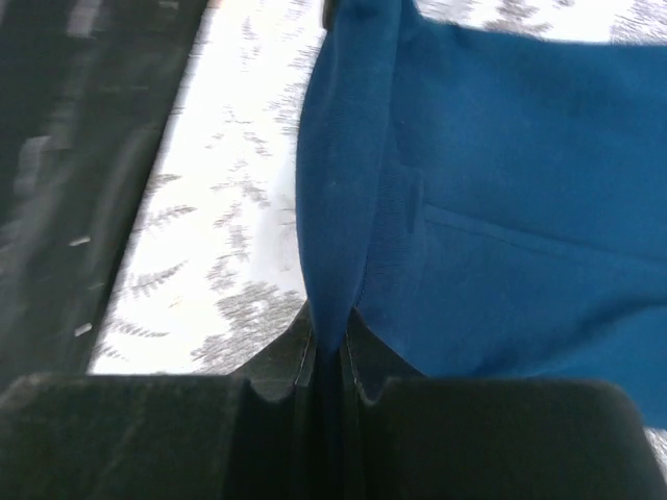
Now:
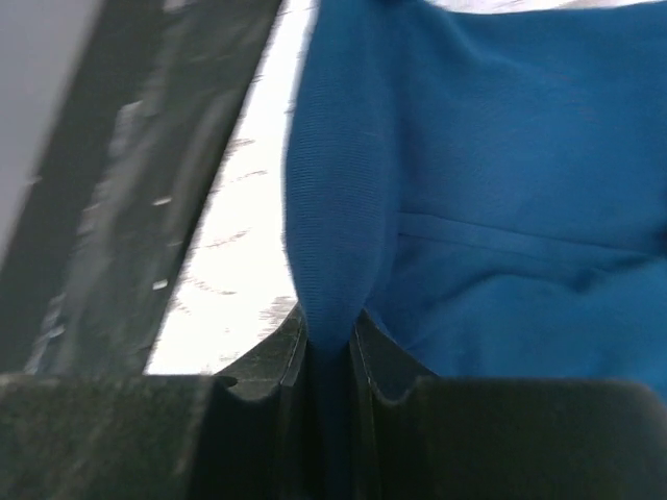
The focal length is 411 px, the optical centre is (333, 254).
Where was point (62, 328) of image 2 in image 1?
out of view
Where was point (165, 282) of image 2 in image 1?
[88, 327]
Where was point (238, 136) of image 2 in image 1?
[160, 172]
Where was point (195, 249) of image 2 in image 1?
[120, 291]
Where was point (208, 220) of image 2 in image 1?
[133, 261]
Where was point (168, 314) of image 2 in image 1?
[94, 361]
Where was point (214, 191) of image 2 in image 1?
[137, 230]
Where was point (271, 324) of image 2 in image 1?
[205, 362]
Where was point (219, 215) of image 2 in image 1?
[145, 254]
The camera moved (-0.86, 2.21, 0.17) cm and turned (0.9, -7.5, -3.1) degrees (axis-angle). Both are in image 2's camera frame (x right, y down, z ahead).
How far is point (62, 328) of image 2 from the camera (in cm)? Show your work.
In image 1: out of view, so can't triangulate
Estimated depth ≈ 26.2 cm
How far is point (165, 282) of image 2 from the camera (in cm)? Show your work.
In image 1: (88, 327)
Lens distortion: small
Without the rotation = (88, 327) rotated by (-0.9, 7.5, 3.1) degrees = (152, 318)
Shift in y = 318 - 282 = 36 px
Pixels from centre = 318 - 254 = 64 px
Depth = (focal length · move down - pixels from centre · move ahead) / shift = (411 · 2.21 - 64 · 0.17) / 36 = (908.31 - 10.88) / 36 = 897.43 / 36 = 24.9 cm
